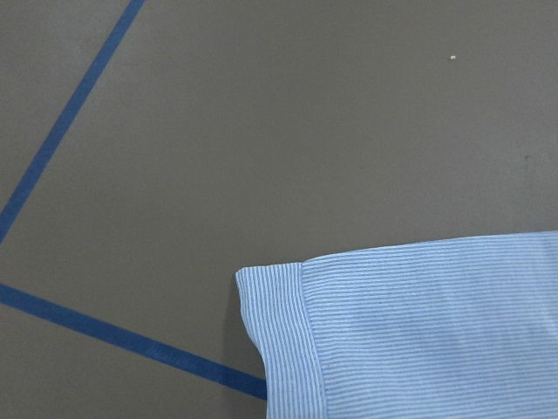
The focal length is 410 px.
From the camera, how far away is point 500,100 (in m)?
0.316

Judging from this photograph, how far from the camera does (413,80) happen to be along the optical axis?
0.315 meters

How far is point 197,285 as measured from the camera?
0.250m

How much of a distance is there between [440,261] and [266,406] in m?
0.142

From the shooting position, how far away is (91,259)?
0.820 feet

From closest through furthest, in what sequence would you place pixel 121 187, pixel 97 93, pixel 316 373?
pixel 316 373 → pixel 121 187 → pixel 97 93

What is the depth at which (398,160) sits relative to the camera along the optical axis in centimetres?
29.1

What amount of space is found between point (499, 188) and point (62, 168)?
0.302m

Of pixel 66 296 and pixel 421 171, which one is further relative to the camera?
pixel 421 171

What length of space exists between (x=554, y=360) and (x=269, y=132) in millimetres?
233

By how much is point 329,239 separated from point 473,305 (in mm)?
100

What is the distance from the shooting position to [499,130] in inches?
12.09

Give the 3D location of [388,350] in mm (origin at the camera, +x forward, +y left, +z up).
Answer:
(243, -65, -83)

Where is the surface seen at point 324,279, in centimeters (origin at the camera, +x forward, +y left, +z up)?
(25.5, -2.8, -4.3)

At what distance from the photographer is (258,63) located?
0.307m

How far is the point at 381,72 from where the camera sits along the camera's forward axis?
1.032 feet

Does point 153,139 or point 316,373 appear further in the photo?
point 153,139

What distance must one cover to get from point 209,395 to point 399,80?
0.259 m

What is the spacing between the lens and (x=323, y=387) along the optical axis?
21.9 centimetres

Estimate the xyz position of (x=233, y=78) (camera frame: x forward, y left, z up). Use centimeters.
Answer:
(30.1, 3.4, 9.9)

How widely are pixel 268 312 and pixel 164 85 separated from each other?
178 mm

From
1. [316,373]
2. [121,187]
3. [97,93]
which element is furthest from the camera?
[97,93]

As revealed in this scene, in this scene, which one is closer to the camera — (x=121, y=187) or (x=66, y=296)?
(x=66, y=296)
